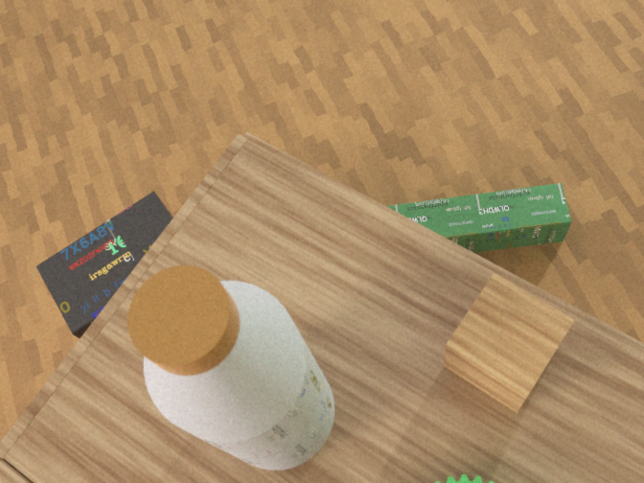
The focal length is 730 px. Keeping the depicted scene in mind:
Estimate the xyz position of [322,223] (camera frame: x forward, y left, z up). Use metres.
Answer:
(0.386, 0.000, 0.009)

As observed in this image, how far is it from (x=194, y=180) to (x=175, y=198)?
0.086ft

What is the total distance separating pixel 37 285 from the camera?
0.720 metres

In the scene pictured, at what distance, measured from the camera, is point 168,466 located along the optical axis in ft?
1.138

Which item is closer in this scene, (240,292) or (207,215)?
(240,292)

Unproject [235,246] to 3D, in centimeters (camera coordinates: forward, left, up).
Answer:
(38.8, 4.6, -0.3)

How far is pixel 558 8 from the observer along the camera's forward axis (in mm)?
770

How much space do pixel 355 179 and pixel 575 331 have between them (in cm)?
39.8

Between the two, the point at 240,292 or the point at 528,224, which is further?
the point at 528,224

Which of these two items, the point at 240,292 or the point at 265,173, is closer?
the point at 240,292

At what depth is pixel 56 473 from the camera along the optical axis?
0.352 metres

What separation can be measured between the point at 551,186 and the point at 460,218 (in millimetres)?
86

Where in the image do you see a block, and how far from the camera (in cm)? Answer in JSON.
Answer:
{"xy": [505, 341], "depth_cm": 31.0}

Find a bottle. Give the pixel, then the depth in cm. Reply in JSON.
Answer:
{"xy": [230, 367], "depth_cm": 22.3}

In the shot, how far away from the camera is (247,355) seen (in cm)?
22.6

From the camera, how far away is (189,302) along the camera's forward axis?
210 millimetres

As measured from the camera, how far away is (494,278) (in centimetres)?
32.1

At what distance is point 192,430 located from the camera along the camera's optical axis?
242 millimetres

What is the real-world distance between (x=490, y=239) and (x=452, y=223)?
0.037 m
